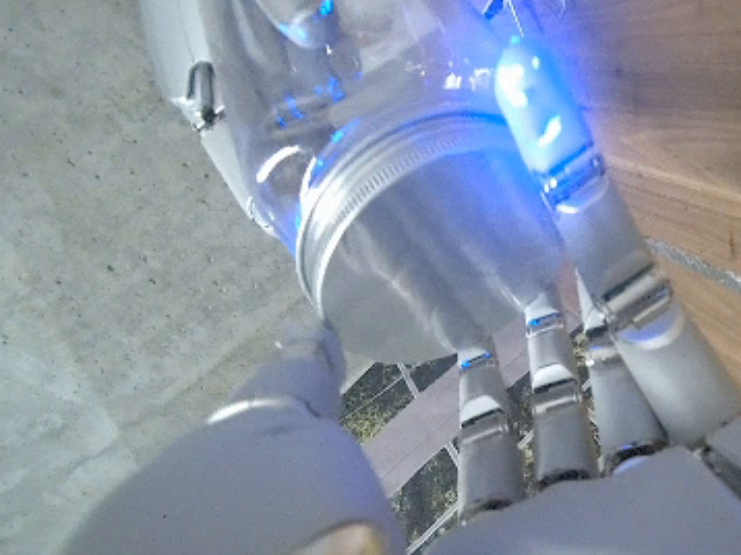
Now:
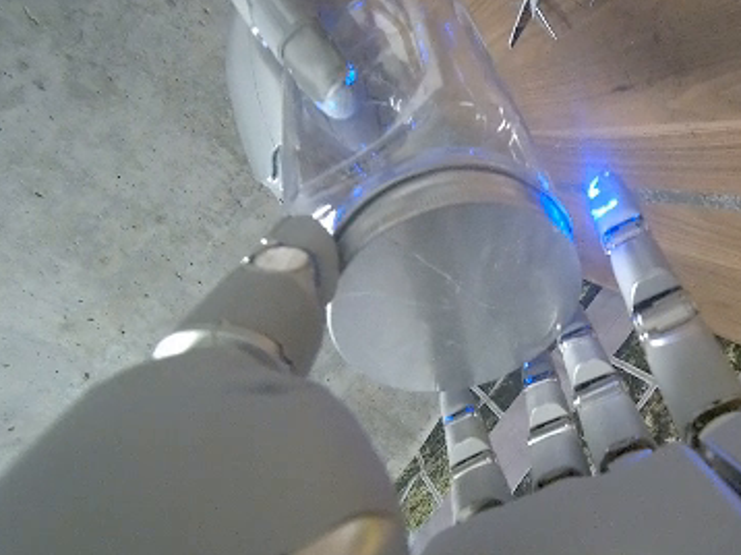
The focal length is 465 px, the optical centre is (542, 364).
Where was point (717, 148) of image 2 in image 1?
[659, 195]
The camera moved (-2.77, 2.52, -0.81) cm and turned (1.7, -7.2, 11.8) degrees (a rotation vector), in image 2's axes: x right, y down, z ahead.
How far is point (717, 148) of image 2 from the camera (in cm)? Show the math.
In image 1: (659, 195)
Lens distortion: small, but non-square pixels can throw off triangulation
Depth by eye ≈ 39.1 cm
